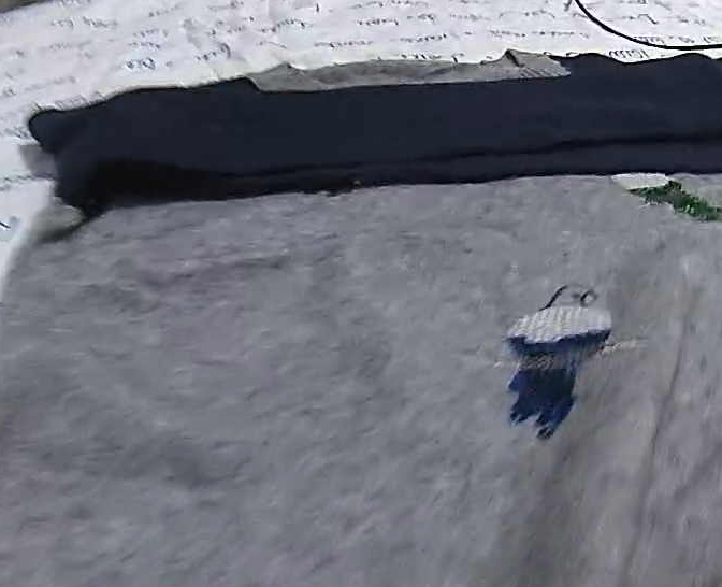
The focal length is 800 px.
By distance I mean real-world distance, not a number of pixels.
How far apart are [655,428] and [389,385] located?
3.05 inches

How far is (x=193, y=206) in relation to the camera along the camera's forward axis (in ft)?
1.103

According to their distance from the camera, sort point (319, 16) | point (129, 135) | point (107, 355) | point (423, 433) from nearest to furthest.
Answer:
point (423, 433)
point (107, 355)
point (129, 135)
point (319, 16)

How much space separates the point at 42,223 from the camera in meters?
0.316

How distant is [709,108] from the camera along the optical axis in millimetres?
423

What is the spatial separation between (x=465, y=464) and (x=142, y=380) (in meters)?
0.098

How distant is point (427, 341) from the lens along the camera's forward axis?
0.814 feet

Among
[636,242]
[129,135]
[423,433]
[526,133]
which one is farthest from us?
[526,133]

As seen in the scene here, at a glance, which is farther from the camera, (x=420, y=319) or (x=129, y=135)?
(x=129, y=135)

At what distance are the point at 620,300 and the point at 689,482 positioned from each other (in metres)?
0.086

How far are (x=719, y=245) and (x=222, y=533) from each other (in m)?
0.234

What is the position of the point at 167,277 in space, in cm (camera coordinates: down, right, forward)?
(-0.6, -6.8, 28.0)

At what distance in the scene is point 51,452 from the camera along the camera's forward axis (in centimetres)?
20.6

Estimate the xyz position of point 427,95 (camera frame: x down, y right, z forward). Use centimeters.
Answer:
(-10.9, 3.9, 43.7)

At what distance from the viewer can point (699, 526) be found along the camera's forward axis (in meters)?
0.182

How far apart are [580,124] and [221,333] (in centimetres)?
24.6

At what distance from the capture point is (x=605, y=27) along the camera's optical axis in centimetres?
64.6

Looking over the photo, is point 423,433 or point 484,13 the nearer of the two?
point 423,433

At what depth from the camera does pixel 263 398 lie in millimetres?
225

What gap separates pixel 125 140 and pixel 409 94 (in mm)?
167

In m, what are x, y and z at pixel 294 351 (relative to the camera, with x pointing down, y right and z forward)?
(0.017, -0.020, 0.243)

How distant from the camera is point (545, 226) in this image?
318mm
